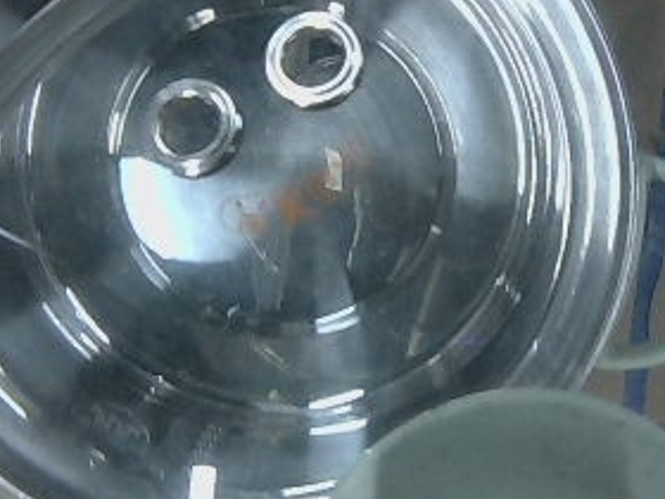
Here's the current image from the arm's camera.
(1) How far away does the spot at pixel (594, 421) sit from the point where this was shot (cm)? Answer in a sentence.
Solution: The spot at pixel (594, 421) lies at roughly 16.5 centimetres from the camera.
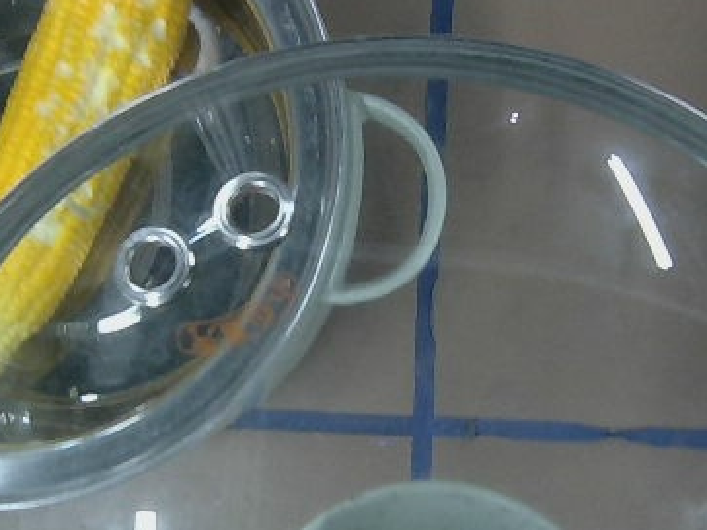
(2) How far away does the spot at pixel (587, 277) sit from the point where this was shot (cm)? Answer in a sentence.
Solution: The spot at pixel (587, 277) lies at roughly 42.6 centimetres from the camera.
